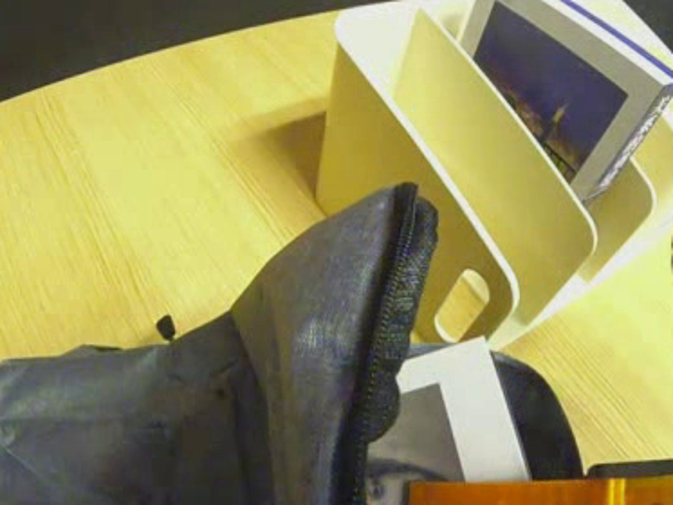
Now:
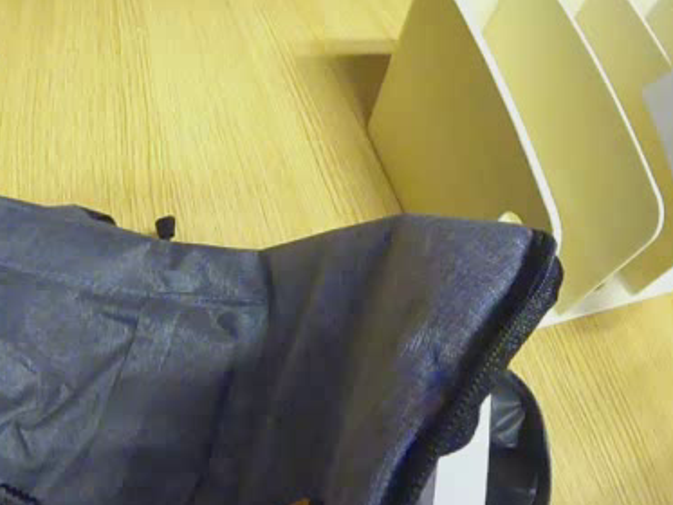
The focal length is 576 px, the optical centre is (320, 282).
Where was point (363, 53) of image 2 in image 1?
[291, 120]
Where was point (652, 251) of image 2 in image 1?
[601, 249]
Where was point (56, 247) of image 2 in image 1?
[81, 385]
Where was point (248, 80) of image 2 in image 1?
[193, 179]
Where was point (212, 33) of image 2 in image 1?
[142, 137]
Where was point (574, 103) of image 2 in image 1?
[496, 152]
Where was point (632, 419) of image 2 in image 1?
[616, 396]
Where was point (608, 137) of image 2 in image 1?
[534, 180]
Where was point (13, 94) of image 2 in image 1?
out of view
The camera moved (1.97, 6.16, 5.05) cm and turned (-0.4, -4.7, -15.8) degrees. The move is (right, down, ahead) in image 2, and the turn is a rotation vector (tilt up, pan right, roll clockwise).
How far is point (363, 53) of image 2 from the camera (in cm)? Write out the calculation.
Match in image 1: (291, 120)
Lens distortion: too large to triangulate
Depth: about 48.9 cm
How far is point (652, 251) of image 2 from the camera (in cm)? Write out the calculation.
Match in image 1: (601, 249)
Lens distortion: too large to triangulate
Depth: about 37.6 cm
